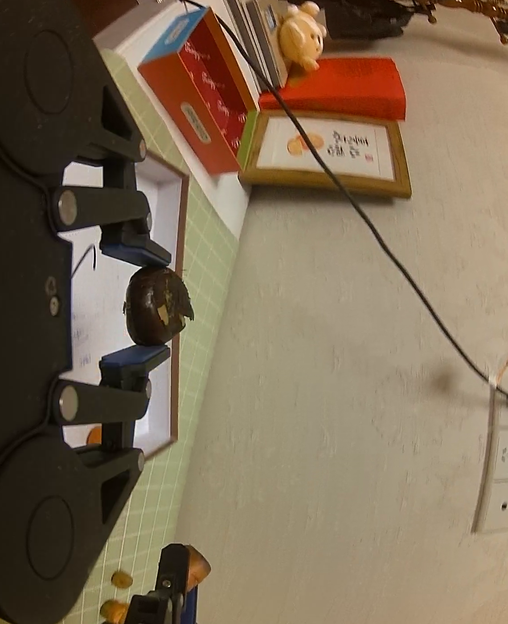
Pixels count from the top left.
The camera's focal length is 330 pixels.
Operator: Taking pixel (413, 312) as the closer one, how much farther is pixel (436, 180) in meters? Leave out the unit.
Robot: 0.085
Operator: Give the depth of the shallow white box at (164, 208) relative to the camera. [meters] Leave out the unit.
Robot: 0.385
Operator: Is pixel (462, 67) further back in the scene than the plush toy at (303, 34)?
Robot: yes
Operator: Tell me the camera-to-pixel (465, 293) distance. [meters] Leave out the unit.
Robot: 0.506
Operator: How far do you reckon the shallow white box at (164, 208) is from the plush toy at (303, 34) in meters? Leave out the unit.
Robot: 0.641
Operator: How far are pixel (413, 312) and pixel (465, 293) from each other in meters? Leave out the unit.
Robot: 0.112
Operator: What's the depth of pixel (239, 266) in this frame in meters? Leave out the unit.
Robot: 0.658
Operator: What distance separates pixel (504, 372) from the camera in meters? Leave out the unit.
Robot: 0.432
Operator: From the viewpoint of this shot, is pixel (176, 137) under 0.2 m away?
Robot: no
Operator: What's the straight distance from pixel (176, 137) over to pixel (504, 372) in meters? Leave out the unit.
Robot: 0.634
